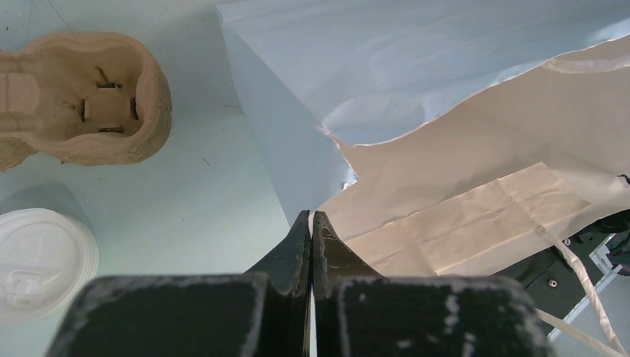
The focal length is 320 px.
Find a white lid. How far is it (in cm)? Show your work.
Pixel: (49, 249)
Opposite edges: (49, 210), (49, 313)
Apparent size = 313 - 210 = 103 px
Real size ~ 8.7 cm
Depth = focal length * real size / apparent size = 320 * 8.7 / 103 = 27.0 cm
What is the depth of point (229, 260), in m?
0.331
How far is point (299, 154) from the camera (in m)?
0.133
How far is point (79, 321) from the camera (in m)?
0.031
